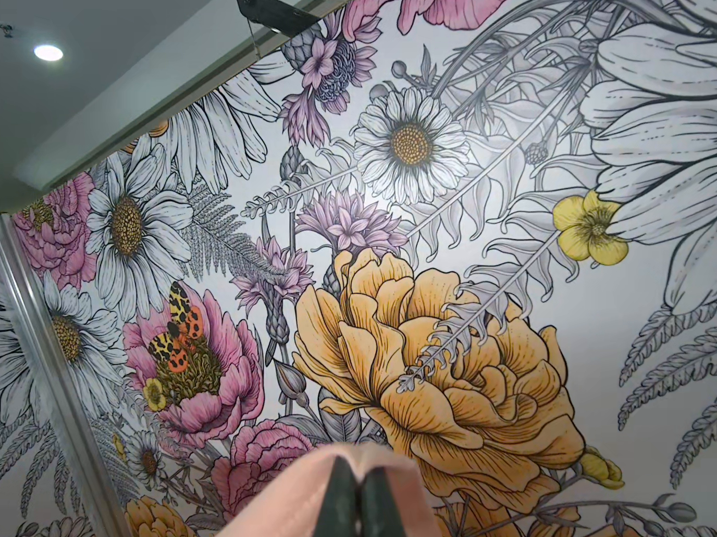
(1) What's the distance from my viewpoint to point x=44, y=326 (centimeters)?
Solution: 71.0 cm
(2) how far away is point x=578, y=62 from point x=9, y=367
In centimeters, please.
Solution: 99.6 cm
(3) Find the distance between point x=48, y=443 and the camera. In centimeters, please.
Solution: 69.7 cm
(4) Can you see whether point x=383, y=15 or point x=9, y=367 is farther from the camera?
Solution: point x=9, y=367
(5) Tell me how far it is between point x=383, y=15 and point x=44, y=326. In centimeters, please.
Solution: 82.8 cm
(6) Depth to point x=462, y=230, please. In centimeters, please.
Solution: 37.1 cm
